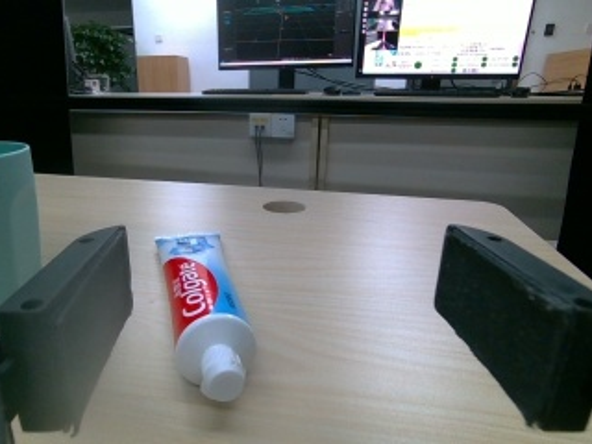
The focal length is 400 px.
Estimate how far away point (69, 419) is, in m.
0.068
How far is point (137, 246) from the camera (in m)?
0.355
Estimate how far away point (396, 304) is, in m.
0.262
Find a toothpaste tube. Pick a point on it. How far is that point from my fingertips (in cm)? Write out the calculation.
Where the fingertips would meet: at (280, 245), depth ~ 11.2 cm
Toothpaste tube: at (213, 332), depth ~ 17.9 cm
Forward = object depth - fingertip depth = 17.9 - 11.2 = 6.7 cm
Right of the fingertips ~ -2.5 cm
Down from the fingertips ~ 4.3 cm
Distance = sqrt(forward**2 + right**2 + down**2) = sqrt(6.7**2 + (-2.5)**2 + 4.3**2) = 8.3 cm
